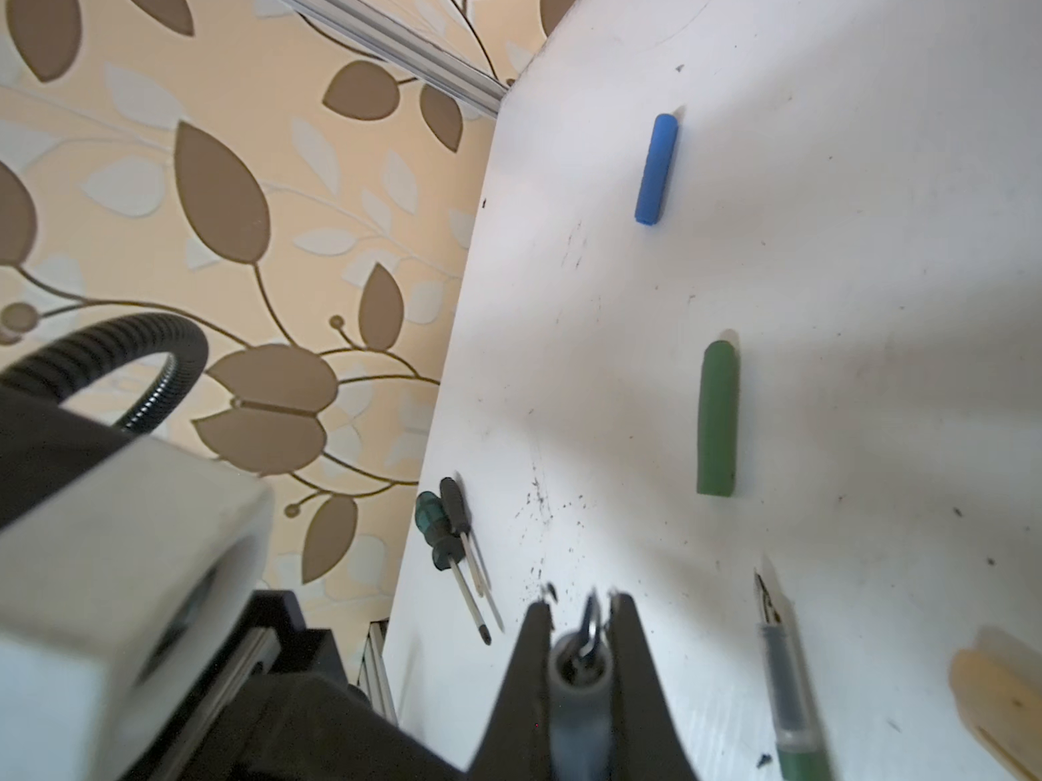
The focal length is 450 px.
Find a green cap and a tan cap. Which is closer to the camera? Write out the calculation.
Green cap: at (717, 417), depth ~ 17.8 cm
Tan cap: at (1029, 715), depth ~ 9.4 cm
Compare the depths: 9.4 < 17.8
Closer to the camera: tan cap
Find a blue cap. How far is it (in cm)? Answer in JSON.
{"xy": [656, 169], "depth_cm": 25.0}
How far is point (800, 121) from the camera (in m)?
0.18
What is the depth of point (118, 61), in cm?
48.0
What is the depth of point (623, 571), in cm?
21.9
